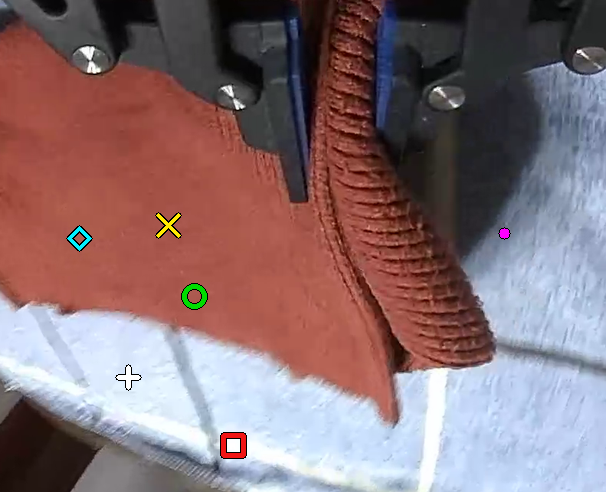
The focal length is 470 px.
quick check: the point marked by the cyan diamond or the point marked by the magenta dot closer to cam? The point marked by the magenta dot
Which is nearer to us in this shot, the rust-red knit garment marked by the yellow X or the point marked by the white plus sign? The rust-red knit garment marked by the yellow X
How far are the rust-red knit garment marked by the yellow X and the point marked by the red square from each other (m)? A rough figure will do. 0.21 m
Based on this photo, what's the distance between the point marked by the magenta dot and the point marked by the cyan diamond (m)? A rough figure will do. 0.22 m
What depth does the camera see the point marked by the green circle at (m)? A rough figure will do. 0.25 m
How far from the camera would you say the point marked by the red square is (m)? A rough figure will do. 0.35 m
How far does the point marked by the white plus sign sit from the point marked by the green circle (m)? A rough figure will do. 0.17 m
